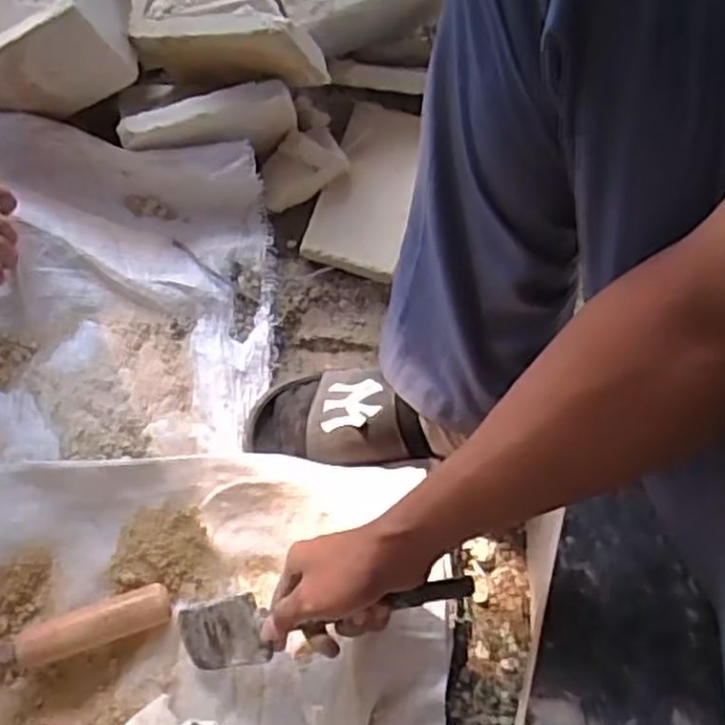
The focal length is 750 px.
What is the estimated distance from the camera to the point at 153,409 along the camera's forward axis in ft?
2.258

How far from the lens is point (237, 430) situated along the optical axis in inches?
26.75

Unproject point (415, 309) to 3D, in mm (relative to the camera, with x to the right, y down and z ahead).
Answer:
(41, -42, 597)

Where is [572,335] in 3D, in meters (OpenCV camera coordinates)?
(0.117, -0.015, 0.430)

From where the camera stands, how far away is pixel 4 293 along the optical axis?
70.7 centimetres

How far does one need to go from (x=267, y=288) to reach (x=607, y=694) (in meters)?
0.457

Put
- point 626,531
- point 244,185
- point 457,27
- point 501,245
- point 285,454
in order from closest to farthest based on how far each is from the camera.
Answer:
point 457,27 < point 501,245 < point 626,531 < point 285,454 < point 244,185

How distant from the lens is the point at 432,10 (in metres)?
0.802

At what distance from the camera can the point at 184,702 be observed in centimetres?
60.4

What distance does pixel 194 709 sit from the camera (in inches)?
23.67

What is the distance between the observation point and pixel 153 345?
715 mm

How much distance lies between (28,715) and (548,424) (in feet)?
1.574

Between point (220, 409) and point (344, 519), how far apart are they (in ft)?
0.529

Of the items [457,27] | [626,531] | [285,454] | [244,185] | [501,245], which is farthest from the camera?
[244,185]

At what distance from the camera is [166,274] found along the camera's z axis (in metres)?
0.731

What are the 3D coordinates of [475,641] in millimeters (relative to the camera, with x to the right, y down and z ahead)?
(92, 230, 632)

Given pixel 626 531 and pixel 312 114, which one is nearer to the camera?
pixel 626 531

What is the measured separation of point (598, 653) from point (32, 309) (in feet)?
1.881

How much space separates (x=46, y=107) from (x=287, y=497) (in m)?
0.474

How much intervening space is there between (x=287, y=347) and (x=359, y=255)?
0.388ft

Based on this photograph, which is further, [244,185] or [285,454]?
[244,185]

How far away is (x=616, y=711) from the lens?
519 mm

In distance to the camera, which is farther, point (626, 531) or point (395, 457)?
point (395, 457)
